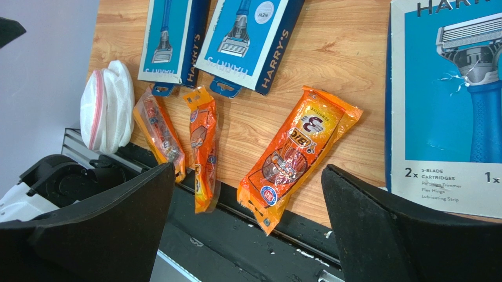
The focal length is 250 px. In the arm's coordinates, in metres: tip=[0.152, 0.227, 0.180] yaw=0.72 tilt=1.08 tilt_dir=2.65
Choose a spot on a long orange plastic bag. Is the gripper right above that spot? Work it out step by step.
Long orange plastic bag: pixel (323, 116)
Where the gripper would land: (330, 165)
Gap right in the picture ≈ 0.001 m
Gap up in the picture ≈ 0.052 m
Picture right, in the arm's axes = (cos(yaw), sin(yaw)) = (cos(0.72), sin(0.72)) = (0.752, 0.659)
Picture up, in the arm's axes = (-sin(yaw), cos(yaw)) = (-0.659, 0.752)
Move = gap right × picture right + gap up × picture up = 0.001 × (0.752, 0.659) + 0.052 × (-0.659, 0.752) = (-0.034, 0.040) m
New position = tip + move = (0.152, 0.227) + (-0.034, 0.040) = (0.118, 0.267) m
Distance to move = √((-0.034)² + 0.040²) = 0.052 m
Lined up (within 0.02 m)? 0.052 ≥ 0.02, so no
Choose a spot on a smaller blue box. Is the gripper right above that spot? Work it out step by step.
Smaller blue box: pixel (251, 26)
Where the gripper would land: (330, 165)
Gap right in the picture ≈ -0.082 m
Gap up in the picture ≈ 0.177 m
Picture right, in the arm's axes = (cos(yaw), sin(yaw)) = (cos(0.72), sin(0.72)) = (0.752, 0.659)
Picture up, in the arm's axes = (-sin(yaw), cos(yaw)) = (-0.659, 0.752)
Move = gap right × picture right + gap up × picture up = -0.082 × (0.752, 0.659) + 0.177 × (-0.659, 0.752) = (-0.178, 0.079) m
New position = tip + move = (0.152, 0.227) + (-0.178, 0.079) = (-0.026, 0.306) m
Distance to move = √((-0.178)² + 0.079²) = 0.195 m
Lined up (within 0.02 m)? 0.195 ≥ 0.02, so no
